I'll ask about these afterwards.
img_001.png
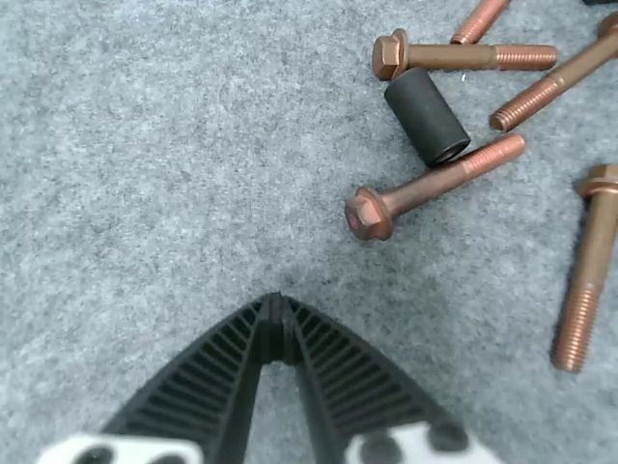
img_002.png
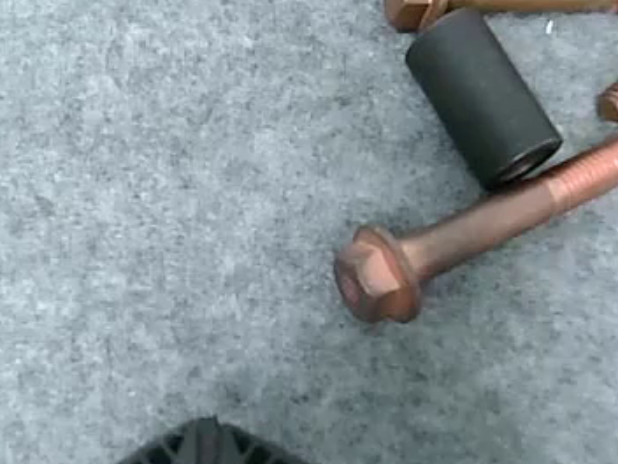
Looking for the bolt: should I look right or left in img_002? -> right
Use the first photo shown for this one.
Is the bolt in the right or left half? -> right
